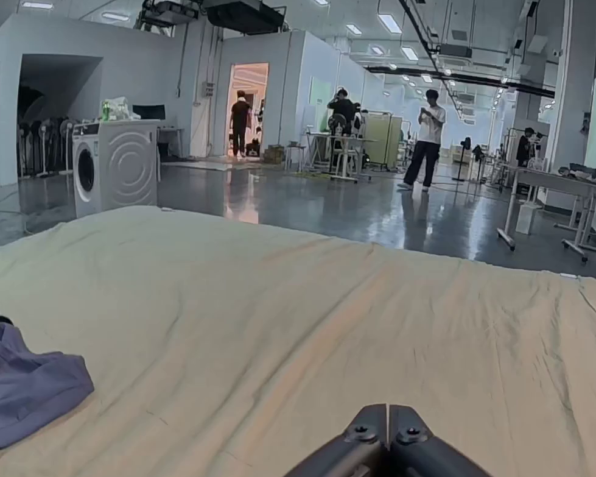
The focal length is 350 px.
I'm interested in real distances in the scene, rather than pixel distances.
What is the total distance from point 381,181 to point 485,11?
15.200 ft

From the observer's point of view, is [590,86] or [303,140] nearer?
[590,86]

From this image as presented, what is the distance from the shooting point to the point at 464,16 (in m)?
5.909

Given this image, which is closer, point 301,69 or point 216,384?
point 216,384

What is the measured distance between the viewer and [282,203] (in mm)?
3942

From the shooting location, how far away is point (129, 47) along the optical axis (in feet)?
20.118

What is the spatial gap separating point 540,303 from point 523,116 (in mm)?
6621

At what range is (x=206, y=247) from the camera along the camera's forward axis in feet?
2.926

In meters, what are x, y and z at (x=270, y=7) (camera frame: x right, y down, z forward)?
(-0.883, -4.952, 6.529)

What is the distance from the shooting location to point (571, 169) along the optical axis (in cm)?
252.3

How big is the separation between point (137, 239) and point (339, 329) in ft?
2.277

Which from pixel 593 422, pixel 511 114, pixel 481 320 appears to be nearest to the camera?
pixel 593 422

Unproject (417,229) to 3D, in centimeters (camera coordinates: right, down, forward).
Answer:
(110.9, -8.7, 308.3)

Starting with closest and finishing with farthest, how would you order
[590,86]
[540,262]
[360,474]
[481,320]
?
[360,474], [481,320], [540,262], [590,86]

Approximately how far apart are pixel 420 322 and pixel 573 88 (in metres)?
5.784

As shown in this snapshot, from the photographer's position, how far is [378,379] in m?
0.410

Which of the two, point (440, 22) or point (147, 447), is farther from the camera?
point (440, 22)

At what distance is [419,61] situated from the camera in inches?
260.20

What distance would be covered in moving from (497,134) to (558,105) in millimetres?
1592

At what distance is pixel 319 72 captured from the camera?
6921 millimetres

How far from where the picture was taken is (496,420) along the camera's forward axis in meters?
0.318

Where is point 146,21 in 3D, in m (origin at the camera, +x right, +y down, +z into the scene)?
(-3.558, -4.584, 6.275)

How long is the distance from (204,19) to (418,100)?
196.93 inches
